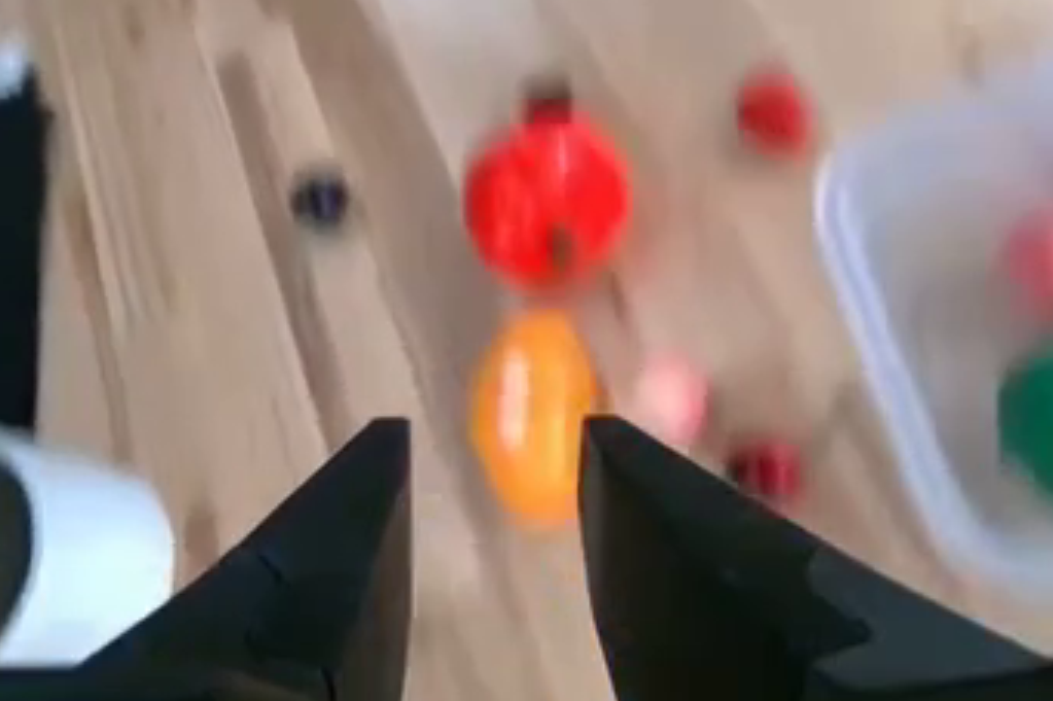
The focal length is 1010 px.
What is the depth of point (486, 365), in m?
0.349
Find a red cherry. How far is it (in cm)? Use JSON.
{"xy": [773, 109], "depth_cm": 34.4}
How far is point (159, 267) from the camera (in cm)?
46.6
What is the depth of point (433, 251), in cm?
40.6
